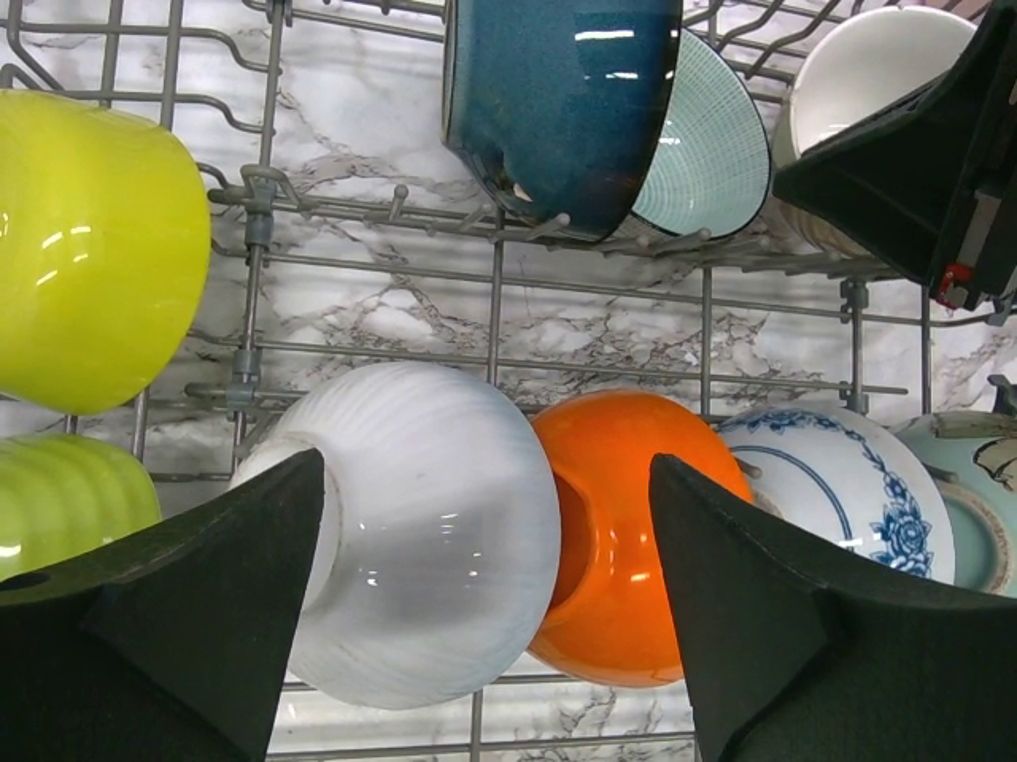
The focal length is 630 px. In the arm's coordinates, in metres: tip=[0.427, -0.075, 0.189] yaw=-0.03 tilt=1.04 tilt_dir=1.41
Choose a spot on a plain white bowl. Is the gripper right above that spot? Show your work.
Plain white bowl: at (436, 559)
Where the gripper would land: (463, 471)
Error right in the picture ≈ -0.007 m
Error up in the picture ≈ -0.025 m
Picture right, in the arm's axes = (cos(yaw), sin(yaw)) = (cos(-0.03), sin(-0.03)) = (1.000, -0.030)
Picture up, in the arm's axes = (-sin(yaw), cos(yaw)) = (0.030, 1.000)
Move = error right × picture right + error up × picture up = -0.007 × (1.000, -0.030) + (-0.025) × (0.030, 1.000) = (-0.008, -0.025) m
New position = tip + move = (0.427, -0.075) + (-0.008, -0.025) = (0.419, -0.100) m
Length of the move = √((-0.008)² + (-0.025)²) = 0.026 m
Lined up (within 0.02 m)? 0.026 ≥ 0.02, so no
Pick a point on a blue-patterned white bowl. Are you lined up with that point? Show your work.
Blue-patterned white bowl: at (838, 477)
Where the gripper would land: (463, 471)
Error right in the picture ≈ 0.138 m
Error up in the picture ≈ -0.002 m
Picture right, in the arm's axes = (cos(yaw), sin(yaw)) = (cos(-0.03), sin(-0.03)) = (1.000, -0.030)
Picture up, in the arm's axes = (-sin(yaw), cos(yaw)) = (0.030, 1.000)
Move = error right × picture right + error up × picture up = 0.138 × (1.000, -0.030) + (-0.002) × (0.030, 1.000) = (0.138, -0.006) m
New position = tip + move = (0.427, -0.075) + (0.138, -0.006) = (0.565, -0.081) m
Length of the move = √(0.138² + (-0.006)²) = 0.138 m
Lined up (within 0.02 m)? 0.138 ≥ 0.02, so no
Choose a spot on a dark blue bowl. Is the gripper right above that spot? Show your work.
Dark blue bowl: at (556, 88)
Where the gripper would land: (463, 471)
Error right in the picture ≈ 0.028 m
Error up in the picture ≈ 0.123 m
Picture right, in the arm's axes = (cos(yaw), sin(yaw)) = (cos(-0.03), sin(-0.03)) = (1.000, -0.030)
Picture up, in the arm's axes = (-sin(yaw), cos(yaw)) = (0.030, 1.000)
Move = error right × picture right + error up × picture up = 0.028 × (1.000, -0.030) + 0.123 × (0.030, 1.000) = (0.032, 0.122) m
New position = tip + move = (0.427, -0.075) + (0.032, 0.122) = (0.459, 0.047) m
Length of the move = √(0.032² + 0.122²) = 0.126 m
Lined up (within 0.02 m)? 0.126 ≥ 0.02, so no
